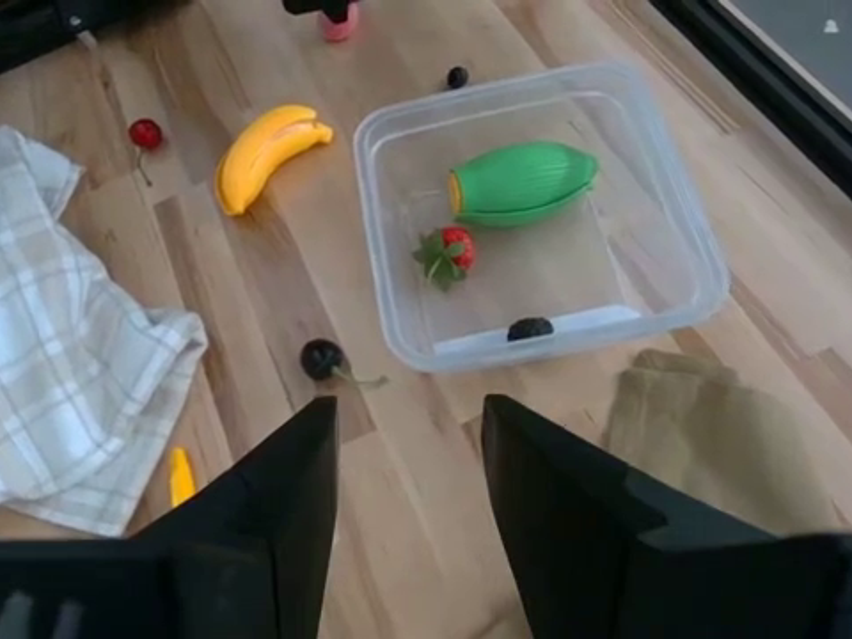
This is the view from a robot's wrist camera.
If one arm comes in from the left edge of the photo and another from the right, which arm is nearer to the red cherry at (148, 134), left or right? left
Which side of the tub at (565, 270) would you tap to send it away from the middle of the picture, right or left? left
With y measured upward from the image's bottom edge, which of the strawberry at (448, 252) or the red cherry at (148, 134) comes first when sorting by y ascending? the strawberry
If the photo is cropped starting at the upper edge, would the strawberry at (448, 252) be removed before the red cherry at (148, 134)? no
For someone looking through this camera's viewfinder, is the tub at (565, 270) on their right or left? right
